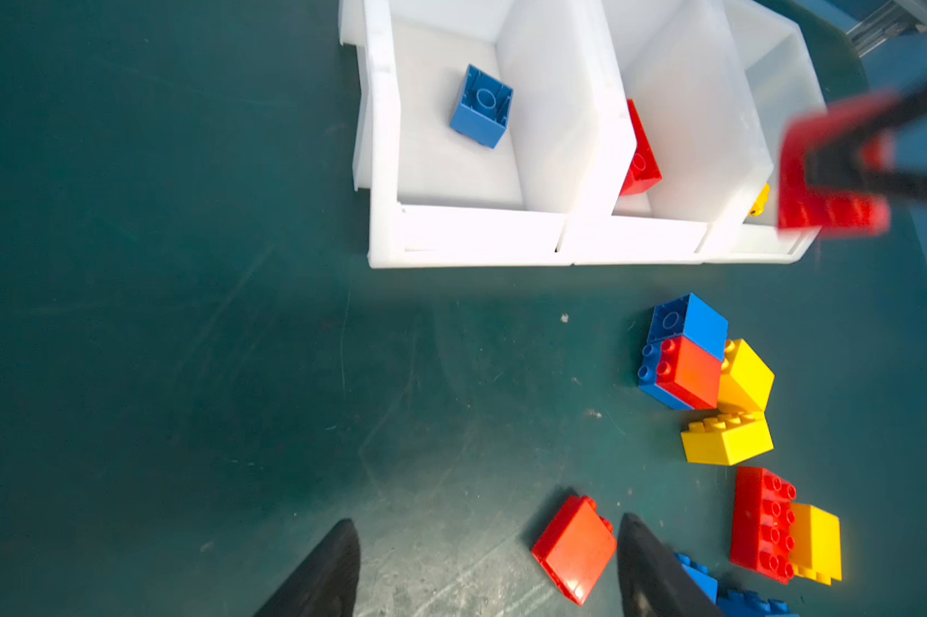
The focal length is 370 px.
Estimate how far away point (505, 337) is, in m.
0.23
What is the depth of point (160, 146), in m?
0.18
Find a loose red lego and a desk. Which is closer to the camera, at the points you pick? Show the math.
Loose red lego: at (575, 548), depth ≈ 20.0 cm
Desk: at (162, 297), depth ≈ 16.3 cm
Compare the depths: 16.3 < 20.0
Closer to the camera: desk
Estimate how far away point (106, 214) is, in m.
0.16
